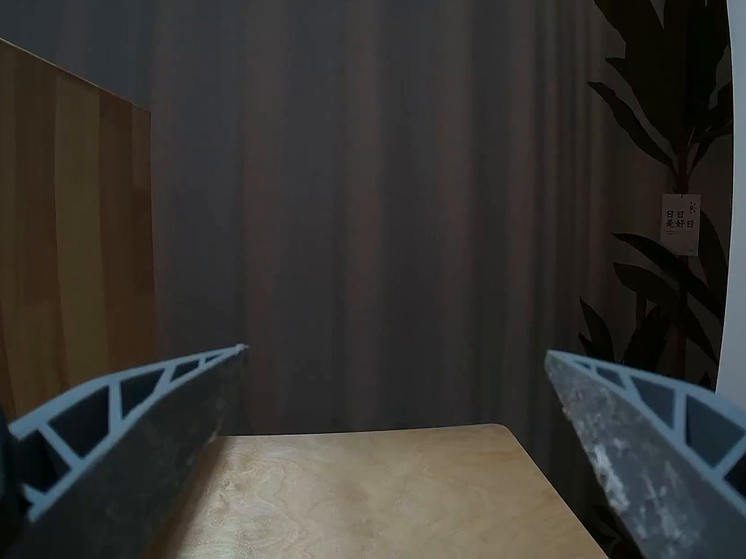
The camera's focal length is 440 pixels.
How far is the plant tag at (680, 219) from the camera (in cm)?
90.2
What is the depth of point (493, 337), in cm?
109.5
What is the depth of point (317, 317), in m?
1.035
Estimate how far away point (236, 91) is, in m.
1.008
